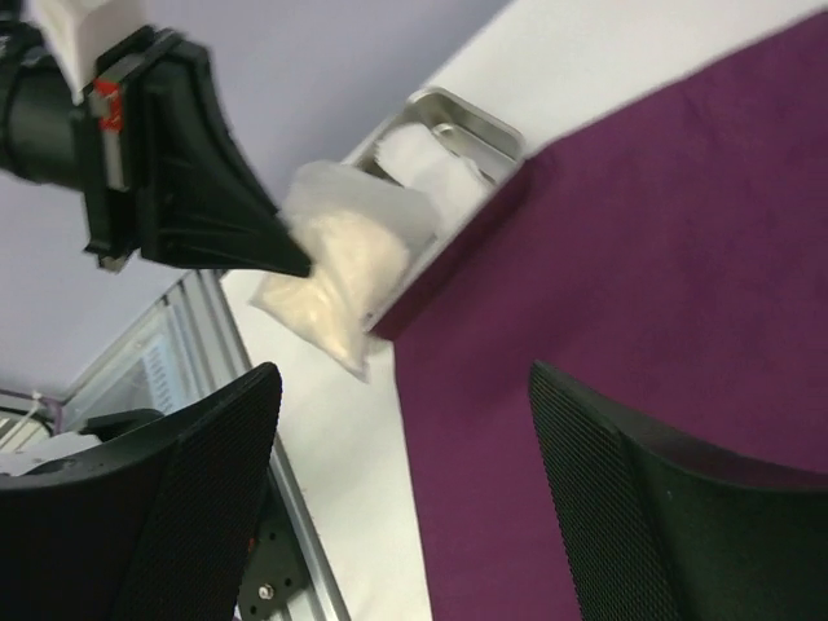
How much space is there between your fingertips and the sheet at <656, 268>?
That's about 27.4 centimetres.
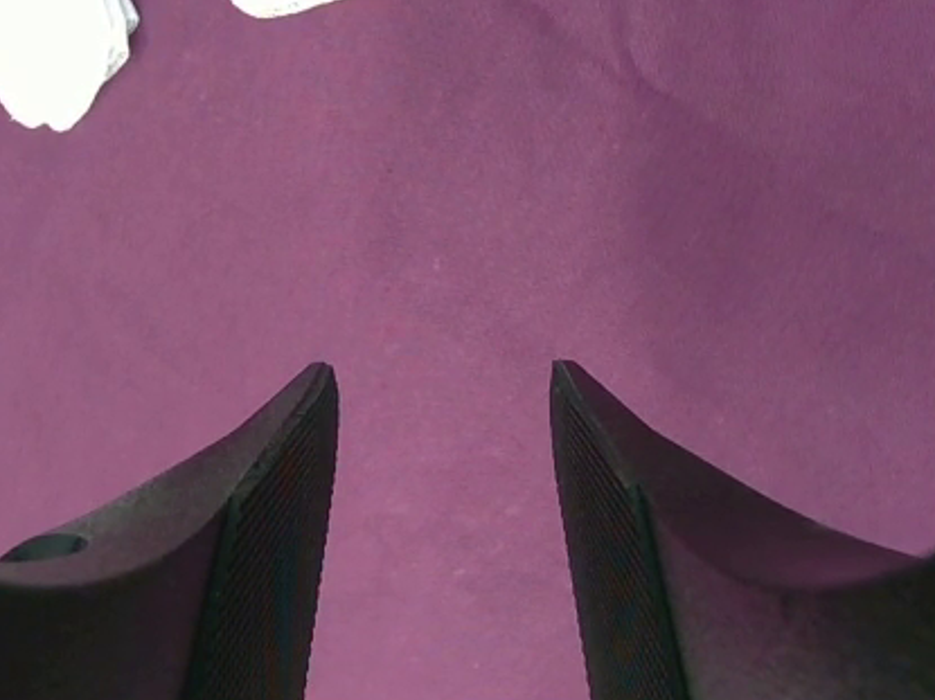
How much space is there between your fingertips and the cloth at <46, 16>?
That's about 16.5 centimetres.
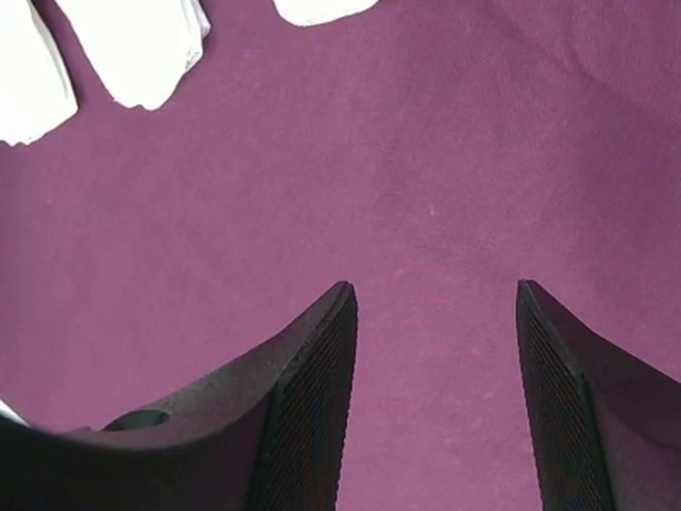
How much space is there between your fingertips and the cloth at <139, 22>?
That's about 16.6 centimetres.
